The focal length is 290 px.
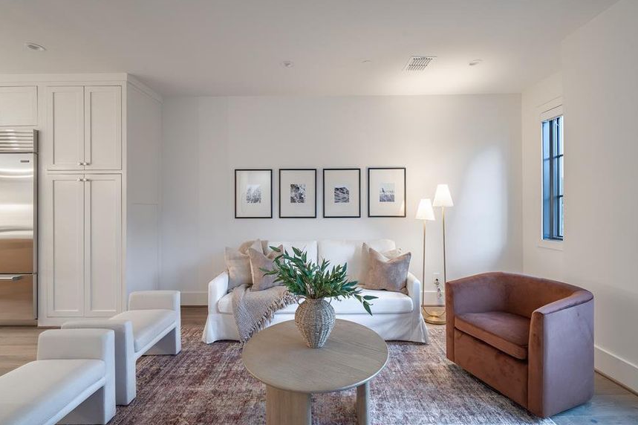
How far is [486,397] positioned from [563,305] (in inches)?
32.6

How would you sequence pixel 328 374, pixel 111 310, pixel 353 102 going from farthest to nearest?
pixel 353 102, pixel 111 310, pixel 328 374

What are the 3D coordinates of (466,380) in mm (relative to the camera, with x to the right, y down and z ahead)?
(1141, 1291, 2262)

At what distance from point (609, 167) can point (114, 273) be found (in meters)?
4.79

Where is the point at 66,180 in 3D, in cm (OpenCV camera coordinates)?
(-283, -36, 327)

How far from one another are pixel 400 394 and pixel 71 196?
385cm

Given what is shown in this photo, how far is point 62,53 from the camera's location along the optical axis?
280 cm

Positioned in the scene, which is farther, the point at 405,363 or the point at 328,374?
the point at 405,363

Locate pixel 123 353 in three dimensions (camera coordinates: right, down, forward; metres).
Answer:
(-1.30, 0.93, 1.95)

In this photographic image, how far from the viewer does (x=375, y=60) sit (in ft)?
9.57

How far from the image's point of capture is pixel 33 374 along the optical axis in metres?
1.57

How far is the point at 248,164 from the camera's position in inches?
155

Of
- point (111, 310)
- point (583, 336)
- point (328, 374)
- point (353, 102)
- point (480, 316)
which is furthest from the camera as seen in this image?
point (353, 102)

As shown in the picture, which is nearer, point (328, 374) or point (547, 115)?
point (328, 374)

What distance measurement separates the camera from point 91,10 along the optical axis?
2.19 meters

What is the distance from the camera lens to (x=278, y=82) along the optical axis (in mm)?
3429

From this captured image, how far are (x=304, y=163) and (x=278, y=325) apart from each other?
7.56 ft

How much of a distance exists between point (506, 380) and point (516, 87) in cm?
344

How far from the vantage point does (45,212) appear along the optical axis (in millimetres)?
3257

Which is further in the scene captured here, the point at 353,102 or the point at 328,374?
the point at 353,102

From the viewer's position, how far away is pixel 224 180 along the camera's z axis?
394cm

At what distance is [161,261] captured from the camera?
154 inches

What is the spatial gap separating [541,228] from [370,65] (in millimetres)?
2854
